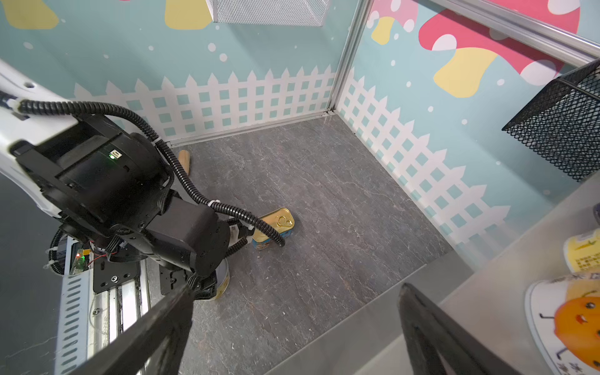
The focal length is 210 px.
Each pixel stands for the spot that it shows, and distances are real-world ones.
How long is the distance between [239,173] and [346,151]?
374 millimetres

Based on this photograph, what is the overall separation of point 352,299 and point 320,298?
0.07 metres

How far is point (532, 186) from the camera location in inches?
17.39

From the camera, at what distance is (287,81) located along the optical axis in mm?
743

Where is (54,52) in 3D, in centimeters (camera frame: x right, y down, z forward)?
(-49.7, -24.6, 43.3)

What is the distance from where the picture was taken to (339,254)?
50.9cm

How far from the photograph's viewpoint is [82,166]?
0.569 feet

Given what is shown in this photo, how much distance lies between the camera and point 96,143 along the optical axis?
18.6cm

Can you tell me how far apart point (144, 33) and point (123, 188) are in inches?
18.15

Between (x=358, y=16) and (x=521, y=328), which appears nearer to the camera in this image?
(x=521, y=328)

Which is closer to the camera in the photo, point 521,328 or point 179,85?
point 521,328

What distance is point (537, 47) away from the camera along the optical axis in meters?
0.37

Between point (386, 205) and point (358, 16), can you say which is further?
point (358, 16)

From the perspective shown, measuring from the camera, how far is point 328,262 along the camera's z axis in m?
0.49

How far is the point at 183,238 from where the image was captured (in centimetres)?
18.9

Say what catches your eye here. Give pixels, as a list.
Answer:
- wooden mallet handle (185, 158)

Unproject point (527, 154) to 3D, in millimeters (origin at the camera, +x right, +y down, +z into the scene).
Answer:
(485, -48, 437)

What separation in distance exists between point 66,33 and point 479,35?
2.838 ft
